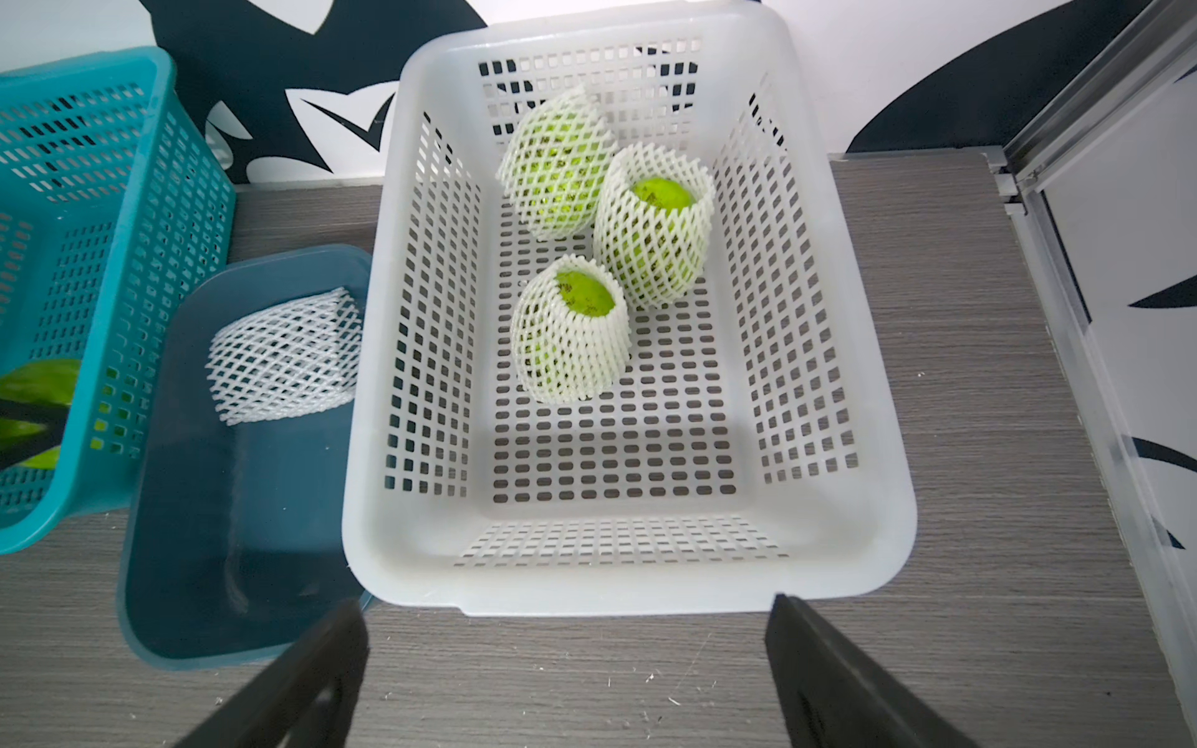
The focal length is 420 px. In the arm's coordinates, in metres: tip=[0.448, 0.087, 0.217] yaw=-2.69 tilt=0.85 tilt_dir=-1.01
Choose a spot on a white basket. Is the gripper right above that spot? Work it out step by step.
White basket: at (712, 489)
Where the gripper would land: (606, 588)
Error right in the image ≈ 0.067 m
Error up in the image ≈ 0.052 m
Image right, in the arm's axes = (cos(yaw), sin(yaw)) = (cos(-2.69), sin(-2.69)) = (-0.900, -0.436)
Image up, in the arm's axes = (-sin(yaw), cos(yaw)) = (0.436, -0.900)
Move = error right × image right + error up × image up = 0.067 × (-0.900, -0.436) + 0.052 × (0.436, -0.900) = (-0.038, -0.076) m
New position = tip + move = (0.448, 0.087) + (-0.038, -0.076) = (0.410, 0.011) m
Distance to move = √((-0.038)² + (-0.076)²) = 0.085 m
Lined up (within 0.02 m)? 0.085 ≥ 0.02, so no
